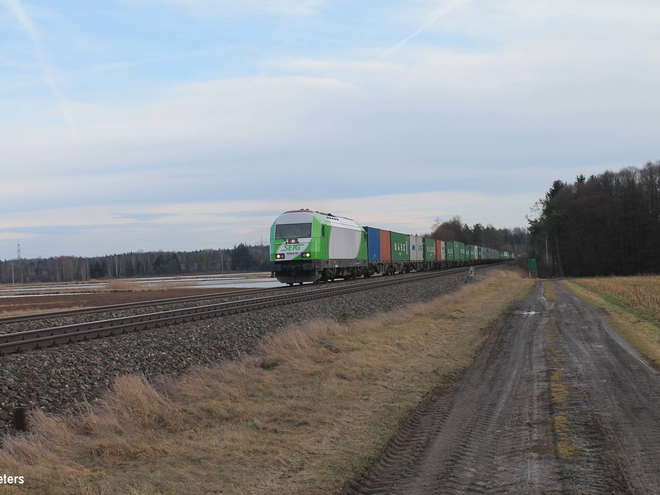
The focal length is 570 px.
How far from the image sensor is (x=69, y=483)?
5.36m

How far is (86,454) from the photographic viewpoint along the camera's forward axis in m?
6.42

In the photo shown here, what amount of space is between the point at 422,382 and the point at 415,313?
11.0 m

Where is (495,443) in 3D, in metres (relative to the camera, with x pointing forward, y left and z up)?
(6.16, -1.76, -2.10)

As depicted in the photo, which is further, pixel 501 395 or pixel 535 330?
pixel 535 330

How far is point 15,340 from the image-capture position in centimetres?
1192

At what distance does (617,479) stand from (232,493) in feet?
11.0

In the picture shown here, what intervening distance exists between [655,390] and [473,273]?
38.7m

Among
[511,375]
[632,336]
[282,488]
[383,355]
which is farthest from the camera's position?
[632,336]

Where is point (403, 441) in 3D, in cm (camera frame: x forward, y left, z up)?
(643, -82, -217)

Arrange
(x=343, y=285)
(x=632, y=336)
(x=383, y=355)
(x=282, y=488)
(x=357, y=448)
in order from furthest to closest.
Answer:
(x=343, y=285) → (x=632, y=336) → (x=383, y=355) → (x=357, y=448) → (x=282, y=488)

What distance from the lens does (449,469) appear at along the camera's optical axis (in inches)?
214

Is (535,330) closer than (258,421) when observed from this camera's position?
No

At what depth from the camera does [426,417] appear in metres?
7.41

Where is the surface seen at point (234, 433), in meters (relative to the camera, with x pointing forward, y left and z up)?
(6.89, 1.15, -2.23)

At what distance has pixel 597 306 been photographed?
938 inches

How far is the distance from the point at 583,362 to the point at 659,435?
4804 mm

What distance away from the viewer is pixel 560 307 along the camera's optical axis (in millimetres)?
23719

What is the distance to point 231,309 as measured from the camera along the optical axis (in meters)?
17.7

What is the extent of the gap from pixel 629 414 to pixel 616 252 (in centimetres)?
7659

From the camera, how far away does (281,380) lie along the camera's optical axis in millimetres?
10020

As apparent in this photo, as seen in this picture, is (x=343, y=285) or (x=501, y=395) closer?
(x=501, y=395)

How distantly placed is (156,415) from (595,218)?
80.8 meters
